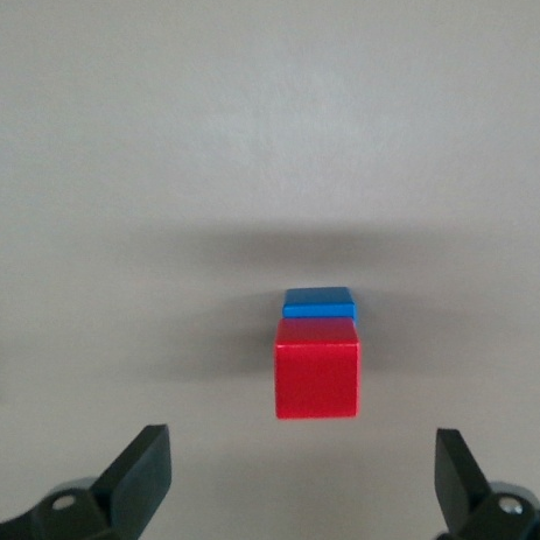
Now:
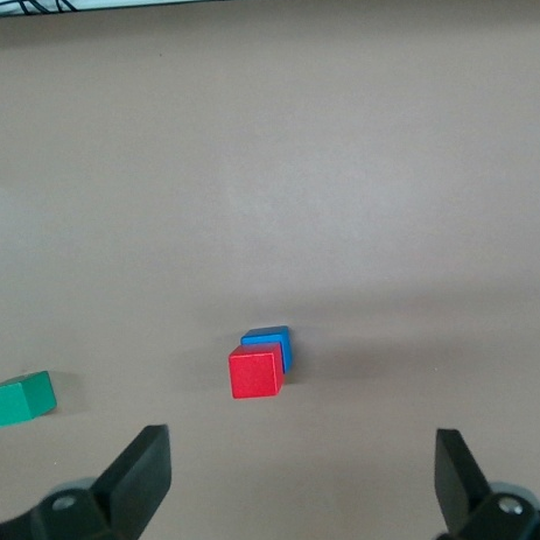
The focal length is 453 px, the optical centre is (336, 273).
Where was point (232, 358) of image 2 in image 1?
[280, 348]
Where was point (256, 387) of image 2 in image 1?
[320, 403]
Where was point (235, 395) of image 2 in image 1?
[280, 415]
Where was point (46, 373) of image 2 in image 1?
out of view
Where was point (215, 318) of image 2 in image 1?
[228, 267]
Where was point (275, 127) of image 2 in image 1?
out of view
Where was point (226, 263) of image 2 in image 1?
[256, 173]
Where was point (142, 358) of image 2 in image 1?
[98, 324]
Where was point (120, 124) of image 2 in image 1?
out of view
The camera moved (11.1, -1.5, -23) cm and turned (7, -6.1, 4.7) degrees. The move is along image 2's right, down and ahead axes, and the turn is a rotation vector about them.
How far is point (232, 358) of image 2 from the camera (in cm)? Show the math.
Match in image 1: (280, 348)
Lens distortion: small
Corrected for the turn = (280, 348) rotated by (-7, 6.1, -4.7) degrees = (336, 408)
Disparity in x = 336 - 232 = 104 px
Pixels from centre = 336 - 336 = 0 px
Depth = (focal length · move right - pixels from centre · move ahead) / disparity = (453 · 11.1 - 0 · (-23)) / 104 = (5028.3 - 0) / 104 = 5028.3 / 104 = 48.3 cm
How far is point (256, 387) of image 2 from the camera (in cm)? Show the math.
Match in image 1: (320, 403)
Lens distortion: small
Corrected for the turn = (320, 403) rotated by (-7, 6.1, -4.7) degrees = (382, 465)
Disparity in x = 382 - 256 = 126 px
Pixels from centre = 382 - 336 = 46 px
Depth = (focal length · move right - pixels from centre · move ahead) / disparity = (453 · 11.1 - 46 · (-23)) / 126 = (5028.3 - (-1058)) / 126 = 6086.3 / 126 = 48.3 cm
